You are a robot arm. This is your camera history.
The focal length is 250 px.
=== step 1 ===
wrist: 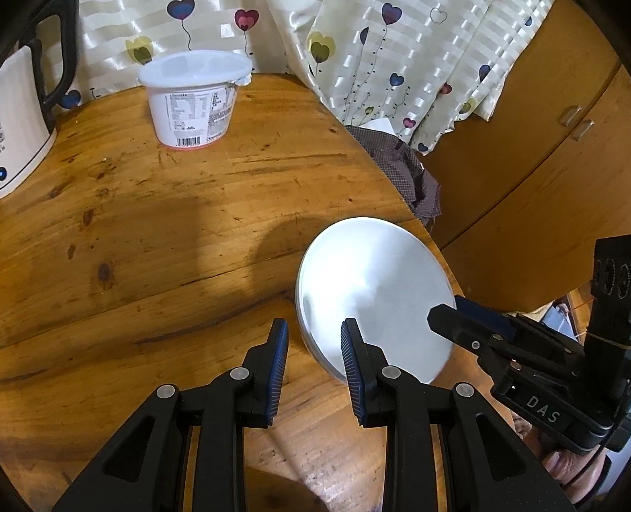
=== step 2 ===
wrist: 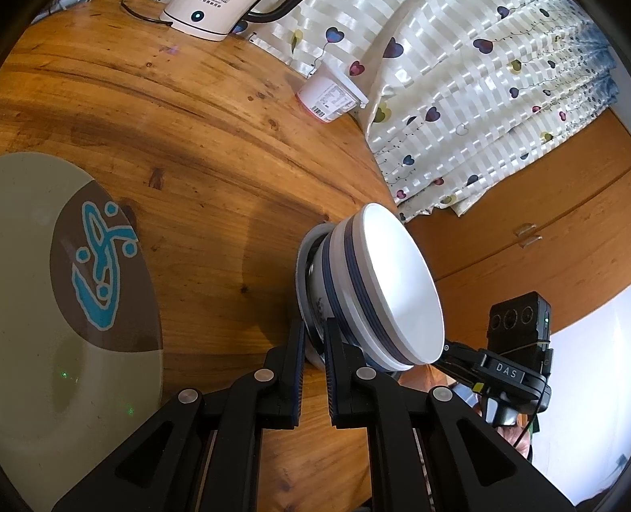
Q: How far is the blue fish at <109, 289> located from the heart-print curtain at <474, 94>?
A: 1019 mm
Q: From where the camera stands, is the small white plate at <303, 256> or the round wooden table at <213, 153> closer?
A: the small white plate
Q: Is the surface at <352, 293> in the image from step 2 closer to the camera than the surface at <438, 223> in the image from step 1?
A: yes
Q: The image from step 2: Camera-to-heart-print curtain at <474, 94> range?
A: 596 mm
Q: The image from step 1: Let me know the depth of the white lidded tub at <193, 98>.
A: 166 mm
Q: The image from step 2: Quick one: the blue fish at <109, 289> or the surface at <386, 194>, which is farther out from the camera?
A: the surface at <386, 194>
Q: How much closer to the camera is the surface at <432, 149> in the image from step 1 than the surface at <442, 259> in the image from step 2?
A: 249 mm
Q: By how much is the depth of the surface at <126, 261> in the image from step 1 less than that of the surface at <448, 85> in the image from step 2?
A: 352 mm
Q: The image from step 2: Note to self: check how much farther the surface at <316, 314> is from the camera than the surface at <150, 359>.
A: 55 mm
